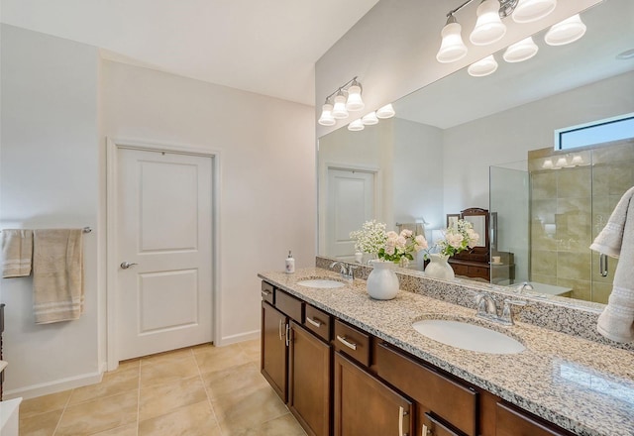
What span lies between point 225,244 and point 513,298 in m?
2.50

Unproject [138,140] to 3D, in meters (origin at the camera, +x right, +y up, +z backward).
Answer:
(-1.60, 0.70, -2.58)

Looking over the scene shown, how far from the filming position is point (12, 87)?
2.08 meters

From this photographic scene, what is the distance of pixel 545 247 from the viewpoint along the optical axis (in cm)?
120

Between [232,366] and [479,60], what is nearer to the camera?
[479,60]

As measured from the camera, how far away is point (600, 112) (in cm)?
103

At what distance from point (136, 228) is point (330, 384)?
2242mm

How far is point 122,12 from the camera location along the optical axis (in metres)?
1.96

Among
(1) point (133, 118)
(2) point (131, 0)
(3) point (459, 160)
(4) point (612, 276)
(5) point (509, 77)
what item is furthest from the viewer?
(1) point (133, 118)

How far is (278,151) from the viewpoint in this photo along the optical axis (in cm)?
326

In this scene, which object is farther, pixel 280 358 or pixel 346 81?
pixel 346 81

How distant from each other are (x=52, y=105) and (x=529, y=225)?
3198mm

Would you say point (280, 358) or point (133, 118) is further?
point (133, 118)

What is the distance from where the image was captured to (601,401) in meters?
0.66

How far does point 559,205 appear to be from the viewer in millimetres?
1148

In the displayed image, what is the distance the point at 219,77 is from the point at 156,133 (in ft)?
2.65

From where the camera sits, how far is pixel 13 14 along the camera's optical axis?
1967mm

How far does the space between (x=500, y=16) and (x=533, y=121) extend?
1.62 ft

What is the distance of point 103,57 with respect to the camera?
2.46m

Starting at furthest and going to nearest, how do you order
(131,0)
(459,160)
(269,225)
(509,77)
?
(269,225) > (131,0) > (459,160) > (509,77)

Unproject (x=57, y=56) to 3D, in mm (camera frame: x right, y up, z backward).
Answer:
(-1984, 1233, -2207)

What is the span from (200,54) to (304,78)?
97cm

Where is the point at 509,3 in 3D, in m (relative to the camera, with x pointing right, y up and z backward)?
(0.83, 0.92, -1.24)
